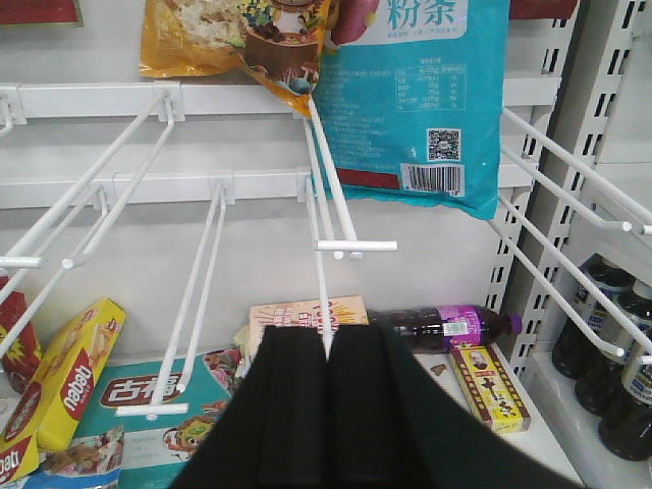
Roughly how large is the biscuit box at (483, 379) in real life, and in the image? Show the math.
Actual size ≈ 11.9 cm
Edge pixels: (467, 347), (509, 431)
Size in the image = √((509 − 467)² + (431 − 347)²) = 94 px
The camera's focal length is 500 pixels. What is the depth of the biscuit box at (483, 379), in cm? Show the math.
Depth = focal length × actual size ÷ size in the image = 500 × 11.9 ÷ 94 = 63.3 cm
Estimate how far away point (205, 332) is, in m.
0.685
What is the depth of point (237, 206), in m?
0.591
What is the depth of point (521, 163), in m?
0.455
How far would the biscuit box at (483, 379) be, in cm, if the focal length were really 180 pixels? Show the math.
Depth = focal length × actual size ÷ size in the image = 180 × 11.9 ÷ 94 = 22.8 cm
